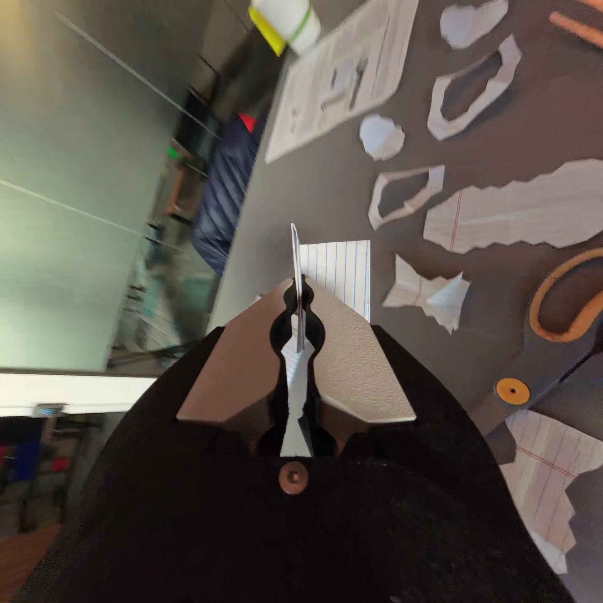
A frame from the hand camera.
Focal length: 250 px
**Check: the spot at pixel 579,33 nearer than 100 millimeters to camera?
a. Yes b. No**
b

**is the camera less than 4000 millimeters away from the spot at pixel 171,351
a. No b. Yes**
b

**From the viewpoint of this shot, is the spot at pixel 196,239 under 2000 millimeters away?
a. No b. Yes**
b

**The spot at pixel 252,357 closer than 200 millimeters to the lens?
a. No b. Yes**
b

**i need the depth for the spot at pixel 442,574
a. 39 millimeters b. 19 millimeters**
a

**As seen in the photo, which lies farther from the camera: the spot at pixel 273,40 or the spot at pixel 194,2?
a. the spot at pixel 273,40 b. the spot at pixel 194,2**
b

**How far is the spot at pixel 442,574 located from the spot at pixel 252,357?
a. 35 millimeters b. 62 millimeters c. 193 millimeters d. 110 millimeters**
b

